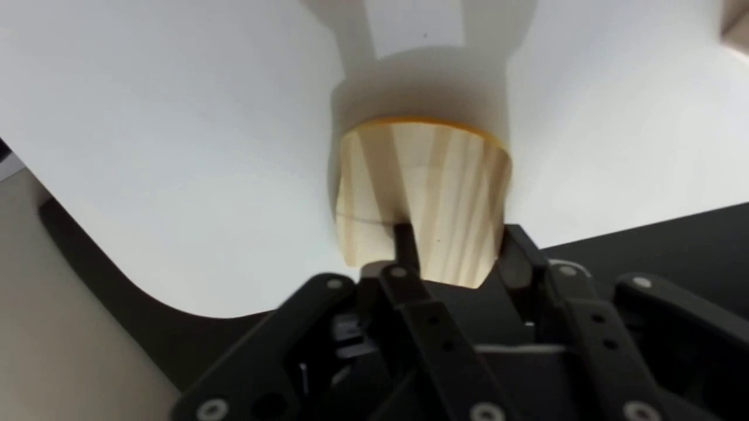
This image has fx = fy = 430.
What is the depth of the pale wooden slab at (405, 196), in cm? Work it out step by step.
Real span ≈ 6.1 cm
Endpoints: (339, 186), (502, 212)
Span in the image = sqrt((502 - 339)^2 + (212 - 186)^2) = 165 px
Depth = focal length * real span / span in the image = 430 * 6.1 / 165 = 15.9 cm
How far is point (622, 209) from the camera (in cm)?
16.7
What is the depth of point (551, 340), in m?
0.119
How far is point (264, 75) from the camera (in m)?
0.149
